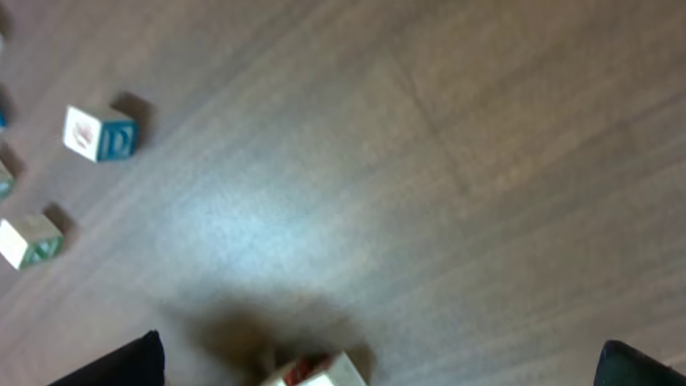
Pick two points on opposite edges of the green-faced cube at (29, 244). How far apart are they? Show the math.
Physical size ≈ 3.8 cm
Edges: (21, 218), (35, 263)
Size in pixels = √((35 - 21)² + (263 - 218)²) = 47 px
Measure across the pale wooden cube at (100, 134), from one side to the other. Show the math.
Physical size ≈ 3.5 cm
Edges: (99, 161), (101, 110)
Size in pixels = √((101 - 99)² + (161 - 110)²) = 51 px
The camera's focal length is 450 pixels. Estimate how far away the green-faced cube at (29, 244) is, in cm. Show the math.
Distance from the camera = focal length · physical size / size in pixels = 450 · 3.8 / 47 = 36.4 cm
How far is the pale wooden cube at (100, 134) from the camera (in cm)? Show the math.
Distance from the camera = focal length · physical size / size in pixels = 450 · 3.5 / 51 = 30.9 cm
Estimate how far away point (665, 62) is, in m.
0.213
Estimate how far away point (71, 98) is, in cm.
34.5
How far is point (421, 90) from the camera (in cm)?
25.4
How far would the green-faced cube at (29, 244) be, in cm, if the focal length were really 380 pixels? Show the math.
Distance from the camera = focal length · physical size / size in pixels = 380 · 3.8 / 47 = 30.7 cm
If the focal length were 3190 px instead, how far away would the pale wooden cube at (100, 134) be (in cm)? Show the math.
Distance from the camera = focal length · physical size / size in pixels = 3190 · 3.5 / 51 = 218.9 cm
